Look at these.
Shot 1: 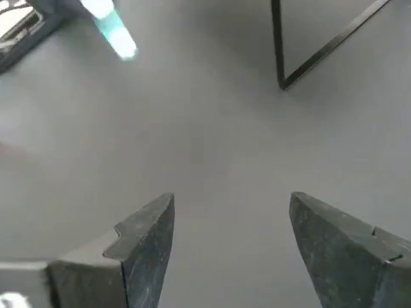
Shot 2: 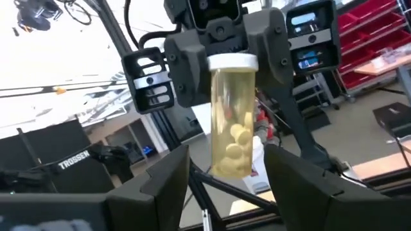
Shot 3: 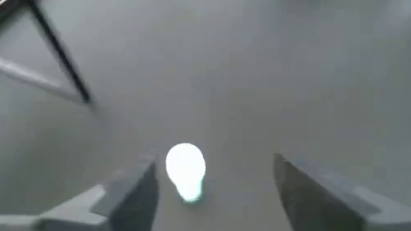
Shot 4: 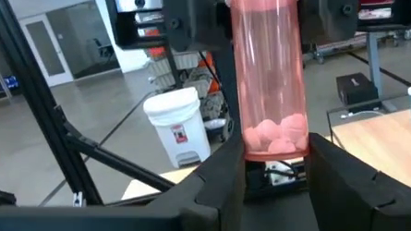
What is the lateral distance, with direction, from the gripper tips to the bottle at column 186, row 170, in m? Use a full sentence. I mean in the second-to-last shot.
To be in line with the bottle at column 186, row 170, the fingertips should slide 0.015 m left.
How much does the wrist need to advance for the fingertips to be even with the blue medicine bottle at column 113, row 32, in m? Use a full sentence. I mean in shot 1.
Looking down the gripper's axis, the fingertips are behind the blue medicine bottle at column 113, row 32 by 0.183 m.
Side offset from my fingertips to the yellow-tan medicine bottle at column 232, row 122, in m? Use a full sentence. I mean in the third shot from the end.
To be in line with the yellow-tan medicine bottle at column 232, row 122, the fingertips should slide 0.003 m right.
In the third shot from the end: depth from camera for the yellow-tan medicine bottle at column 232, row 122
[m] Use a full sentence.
The yellow-tan medicine bottle at column 232, row 122 is at a depth of 0.104 m.
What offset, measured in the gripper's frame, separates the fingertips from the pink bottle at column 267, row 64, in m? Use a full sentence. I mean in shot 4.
To touch the pink bottle at column 267, row 64, the robot must shift its gripper 0.003 m left, 0.029 m up and 0.005 m forward.
